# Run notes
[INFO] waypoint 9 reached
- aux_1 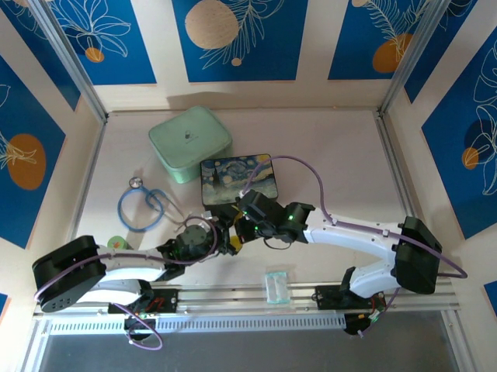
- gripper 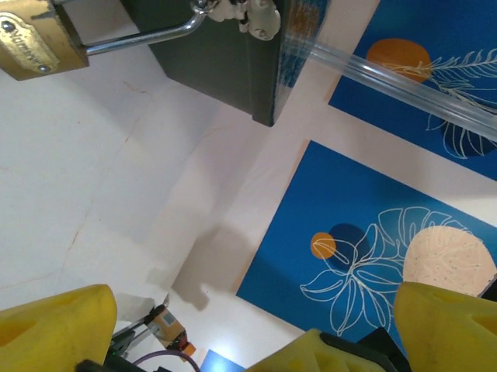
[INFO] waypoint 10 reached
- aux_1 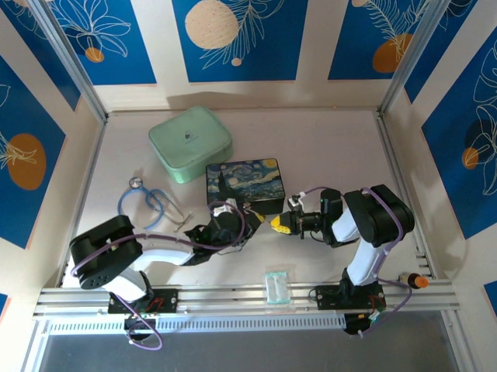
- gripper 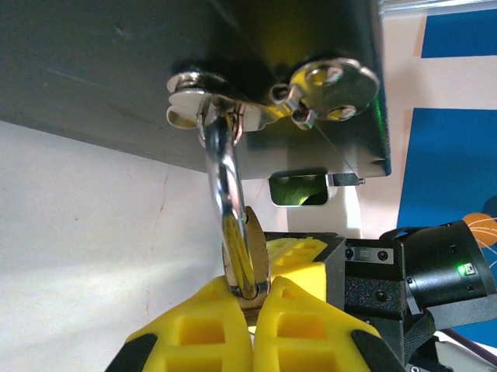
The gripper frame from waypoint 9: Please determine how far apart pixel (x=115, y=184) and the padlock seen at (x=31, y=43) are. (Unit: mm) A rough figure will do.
I get 137 mm.

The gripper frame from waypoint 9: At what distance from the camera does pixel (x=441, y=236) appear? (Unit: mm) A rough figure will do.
About 731 mm from the camera.

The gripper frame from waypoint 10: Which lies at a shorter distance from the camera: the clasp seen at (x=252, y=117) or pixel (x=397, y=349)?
The clasp seen at (x=252, y=117) is the nearer one.

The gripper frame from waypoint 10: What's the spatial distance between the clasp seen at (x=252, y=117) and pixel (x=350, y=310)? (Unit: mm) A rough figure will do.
Close to 151 mm.

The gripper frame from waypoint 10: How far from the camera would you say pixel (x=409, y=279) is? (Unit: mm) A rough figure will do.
It's about 224 mm away.

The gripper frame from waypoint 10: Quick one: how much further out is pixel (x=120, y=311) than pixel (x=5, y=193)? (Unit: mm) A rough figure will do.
52 mm behind.

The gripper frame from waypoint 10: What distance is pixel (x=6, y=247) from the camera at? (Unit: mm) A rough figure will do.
104 mm, roughly.

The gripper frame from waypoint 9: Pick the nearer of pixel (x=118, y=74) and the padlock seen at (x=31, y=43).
Pretty sure it's the padlock seen at (x=31, y=43).

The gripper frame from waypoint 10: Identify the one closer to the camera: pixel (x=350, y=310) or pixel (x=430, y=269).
Pixel (x=350, y=310) sits closer.

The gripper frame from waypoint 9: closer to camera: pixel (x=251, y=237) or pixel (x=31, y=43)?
Pixel (x=31, y=43) sits closer.

